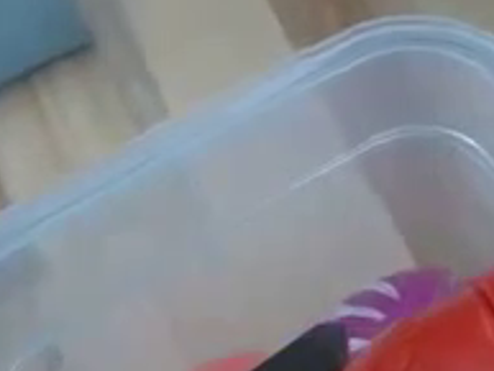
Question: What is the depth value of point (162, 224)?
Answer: 15.3 cm.

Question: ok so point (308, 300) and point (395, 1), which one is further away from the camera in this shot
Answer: Point (395, 1).

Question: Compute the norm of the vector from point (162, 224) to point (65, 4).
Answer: 14.8 cm.

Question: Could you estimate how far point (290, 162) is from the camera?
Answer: 15.9 cm.

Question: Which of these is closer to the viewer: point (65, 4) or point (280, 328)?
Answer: Point (280, 328).

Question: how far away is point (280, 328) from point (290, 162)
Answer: 7.5 cm.

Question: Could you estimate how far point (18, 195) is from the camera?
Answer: 26.3 cm.

